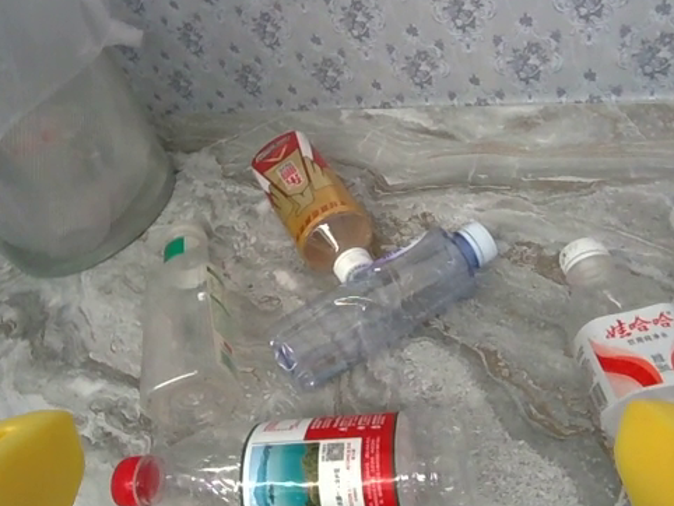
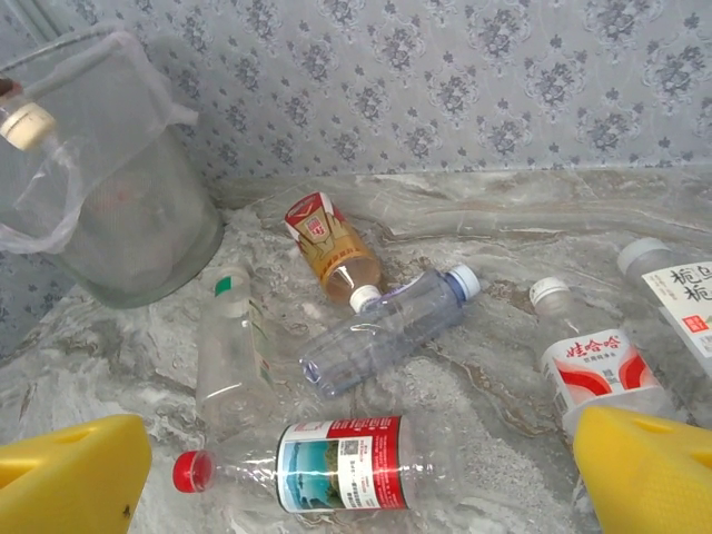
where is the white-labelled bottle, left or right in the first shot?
right
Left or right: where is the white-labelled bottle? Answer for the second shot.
right
